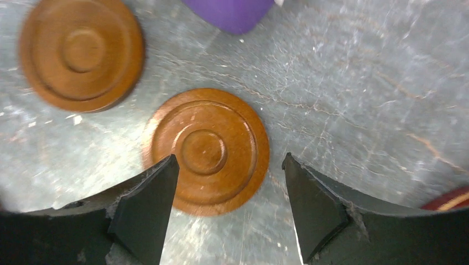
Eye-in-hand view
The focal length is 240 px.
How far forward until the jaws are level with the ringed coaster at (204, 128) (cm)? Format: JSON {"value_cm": 5.2}
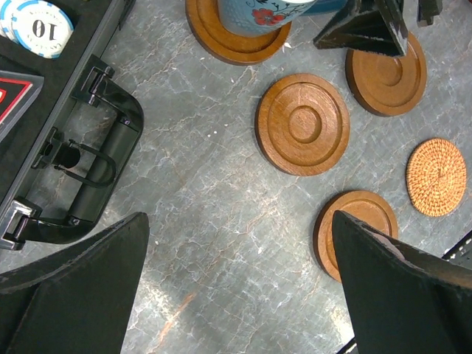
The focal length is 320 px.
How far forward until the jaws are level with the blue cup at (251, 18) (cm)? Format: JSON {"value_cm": 18.2}
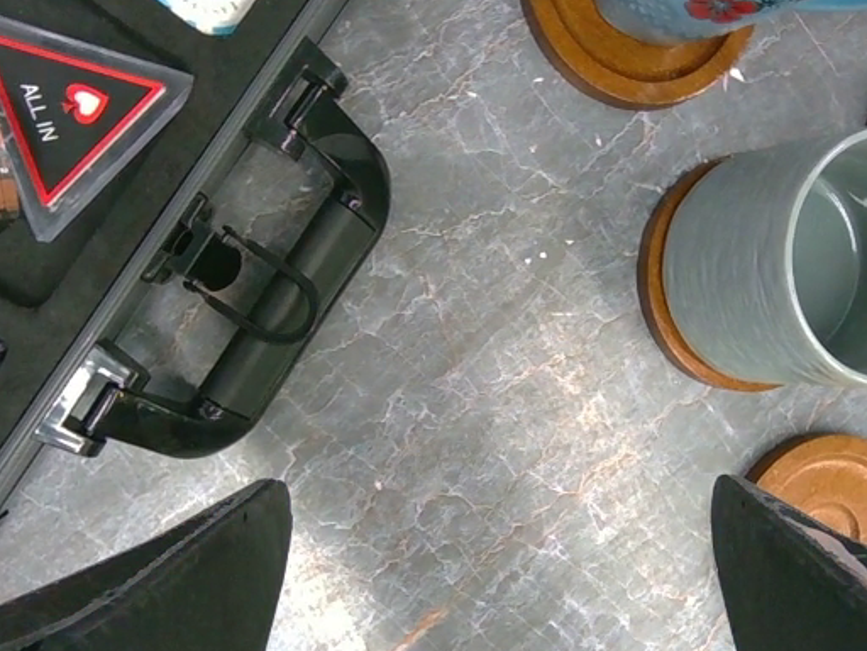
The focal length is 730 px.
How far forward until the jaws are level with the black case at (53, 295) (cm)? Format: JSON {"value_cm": 9.0}
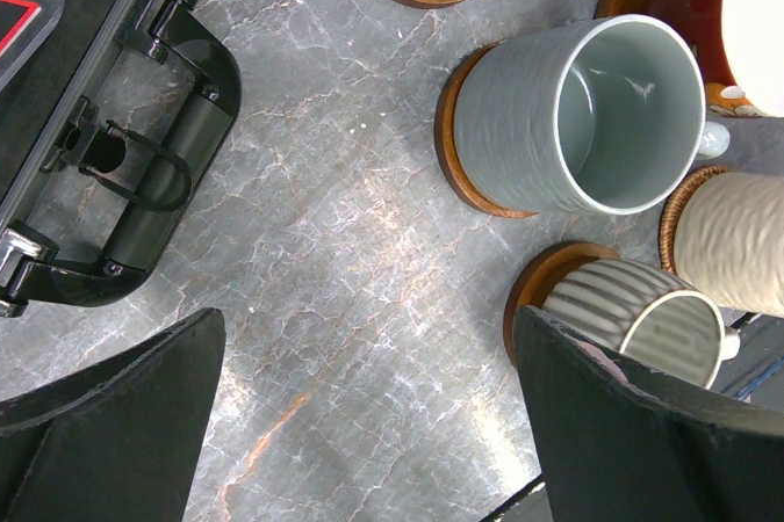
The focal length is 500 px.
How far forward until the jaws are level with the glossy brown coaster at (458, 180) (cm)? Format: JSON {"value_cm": 14.5}
